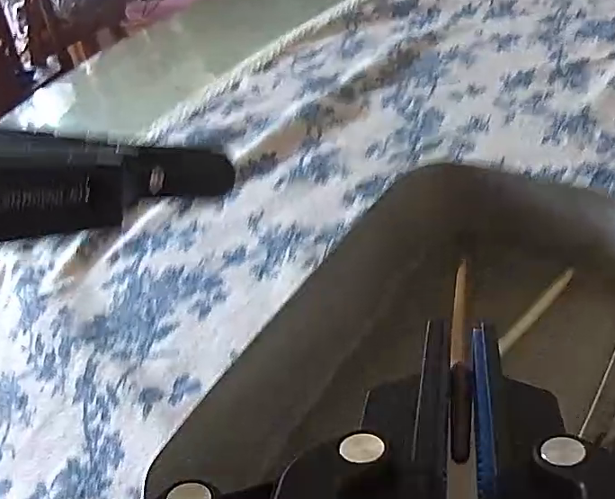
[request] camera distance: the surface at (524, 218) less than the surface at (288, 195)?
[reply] Yep.
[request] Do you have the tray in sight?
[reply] Yep.
